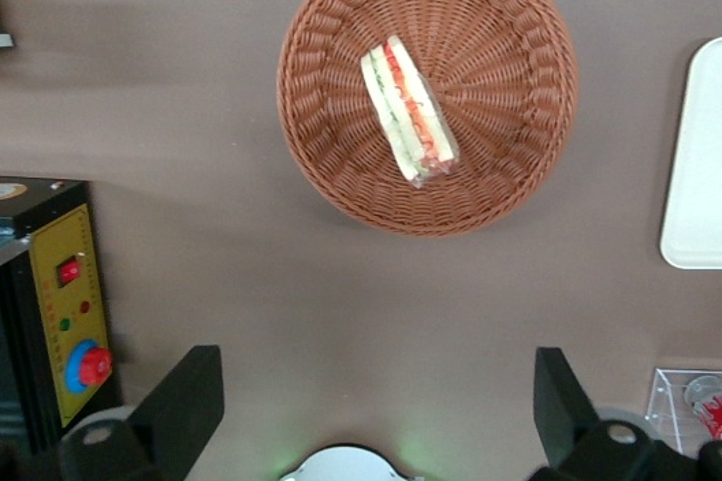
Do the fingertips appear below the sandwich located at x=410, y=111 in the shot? Yes.
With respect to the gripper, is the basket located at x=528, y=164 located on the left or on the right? My answer: right.
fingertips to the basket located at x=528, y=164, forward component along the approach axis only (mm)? About 394 mm along the axis.
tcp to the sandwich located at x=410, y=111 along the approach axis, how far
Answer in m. About 0.338 m.
